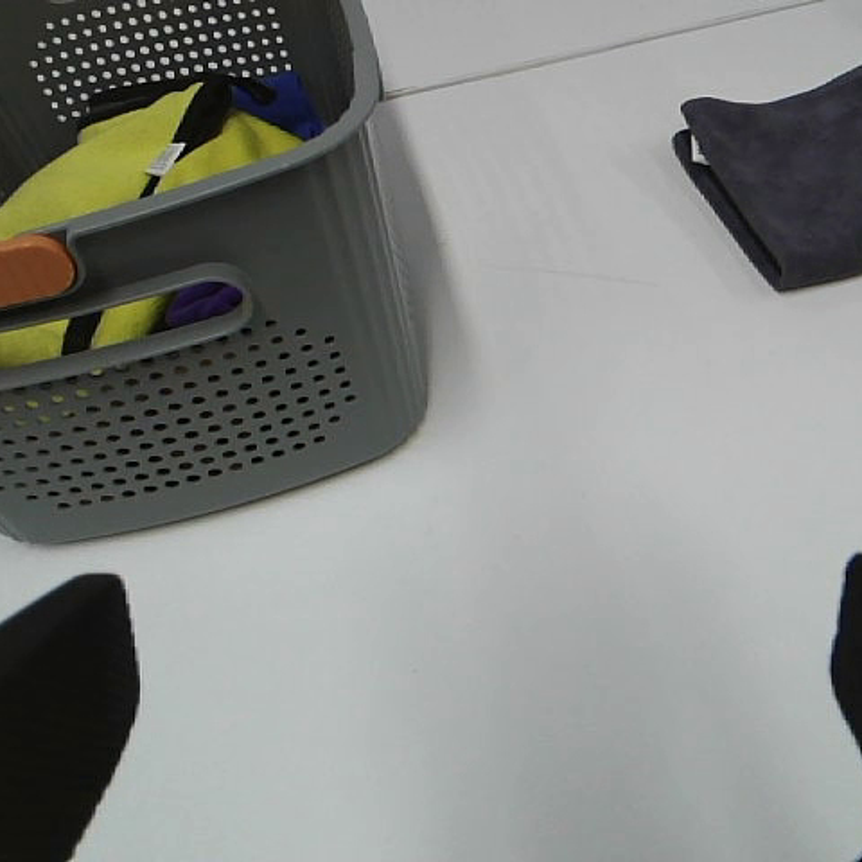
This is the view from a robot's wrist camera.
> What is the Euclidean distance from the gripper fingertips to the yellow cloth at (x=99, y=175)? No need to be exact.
42 centimetres.
